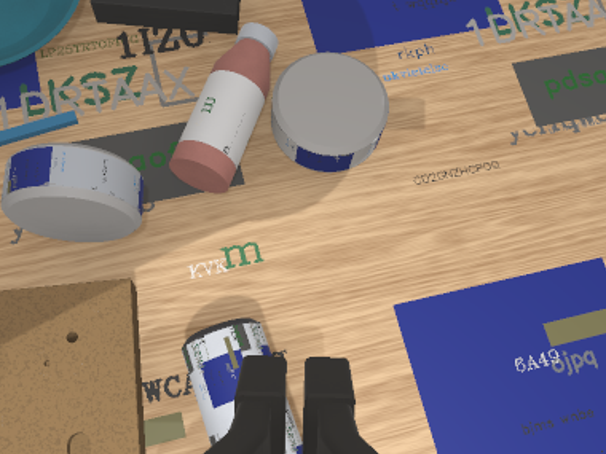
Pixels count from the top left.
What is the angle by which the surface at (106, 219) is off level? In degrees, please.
90°

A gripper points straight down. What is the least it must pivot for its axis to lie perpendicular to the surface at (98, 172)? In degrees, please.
32°

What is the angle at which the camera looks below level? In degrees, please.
68°

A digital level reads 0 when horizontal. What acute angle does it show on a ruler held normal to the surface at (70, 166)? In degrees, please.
79°

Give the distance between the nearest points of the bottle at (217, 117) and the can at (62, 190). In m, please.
0.025 m

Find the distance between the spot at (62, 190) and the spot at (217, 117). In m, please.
0.120 m

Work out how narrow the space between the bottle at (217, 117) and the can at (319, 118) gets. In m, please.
0.004 m

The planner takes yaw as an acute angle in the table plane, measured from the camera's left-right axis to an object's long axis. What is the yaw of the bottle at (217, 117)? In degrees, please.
71°

